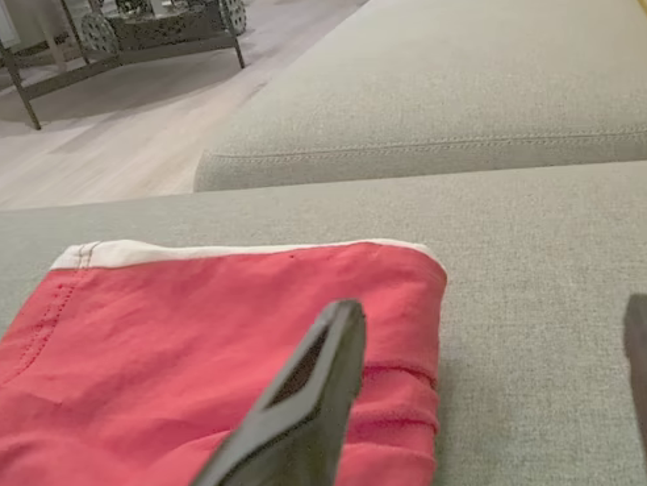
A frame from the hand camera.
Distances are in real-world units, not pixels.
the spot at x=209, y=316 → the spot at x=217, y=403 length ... 4.2 cm
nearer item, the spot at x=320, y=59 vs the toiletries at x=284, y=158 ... toiletries not visible
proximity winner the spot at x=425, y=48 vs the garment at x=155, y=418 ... the garment at x=155, y=418
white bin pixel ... not found
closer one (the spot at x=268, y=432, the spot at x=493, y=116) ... the spot at x=268, y=432
